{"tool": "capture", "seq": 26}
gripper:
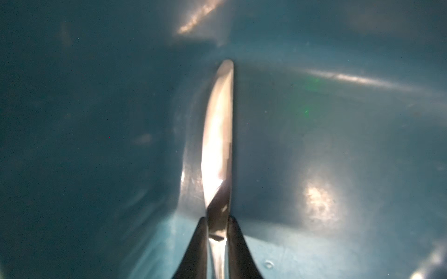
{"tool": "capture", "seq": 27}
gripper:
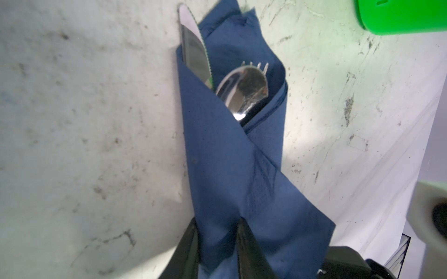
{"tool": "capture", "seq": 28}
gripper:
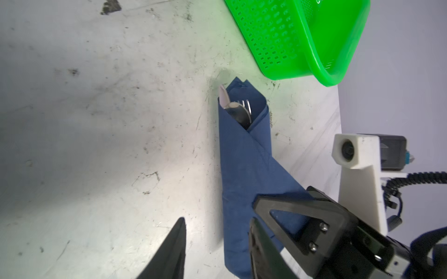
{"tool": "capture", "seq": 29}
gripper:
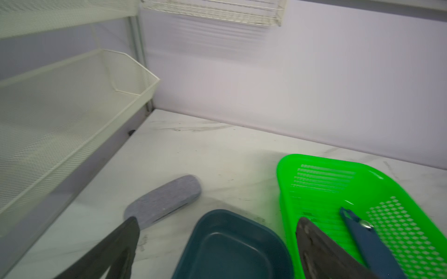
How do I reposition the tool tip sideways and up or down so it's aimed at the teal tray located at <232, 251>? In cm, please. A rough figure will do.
right: 3 centimetres / down: 22 centimetres
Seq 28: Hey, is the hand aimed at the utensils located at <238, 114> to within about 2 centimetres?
no
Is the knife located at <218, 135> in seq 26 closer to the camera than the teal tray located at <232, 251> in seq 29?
yes
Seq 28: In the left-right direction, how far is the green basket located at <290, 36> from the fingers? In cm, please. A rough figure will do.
right: 9 centimetres
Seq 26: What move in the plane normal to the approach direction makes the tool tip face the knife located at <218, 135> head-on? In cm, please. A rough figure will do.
left: 0 centimetres / up: 5 centimetres
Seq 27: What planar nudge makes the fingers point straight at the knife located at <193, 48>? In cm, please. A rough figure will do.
left: 1 centimetre / up: 9 centimetres
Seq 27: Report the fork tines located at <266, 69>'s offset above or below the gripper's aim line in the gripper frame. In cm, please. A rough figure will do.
up: 8 centimetres
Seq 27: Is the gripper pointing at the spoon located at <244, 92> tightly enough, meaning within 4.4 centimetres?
no
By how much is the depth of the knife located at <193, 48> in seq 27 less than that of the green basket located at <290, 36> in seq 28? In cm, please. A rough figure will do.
12 centimetres
